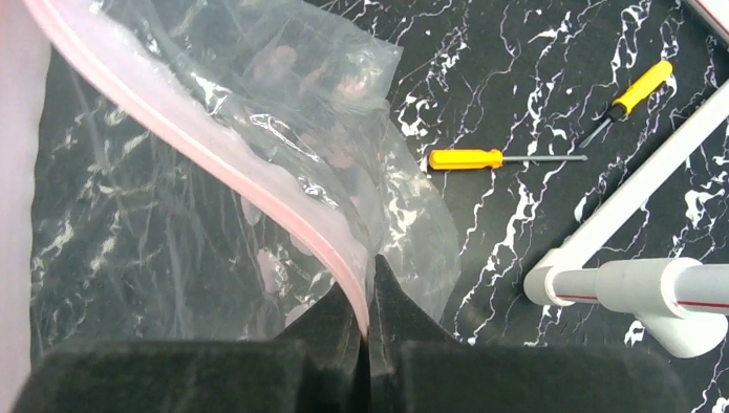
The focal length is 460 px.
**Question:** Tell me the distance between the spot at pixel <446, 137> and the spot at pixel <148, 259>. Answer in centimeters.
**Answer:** 28.1 cm.

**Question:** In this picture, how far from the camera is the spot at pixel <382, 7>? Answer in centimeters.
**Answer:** 44.3 cm.

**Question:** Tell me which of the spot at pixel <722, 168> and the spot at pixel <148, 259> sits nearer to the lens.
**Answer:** The spot at pixel <148, 259>.

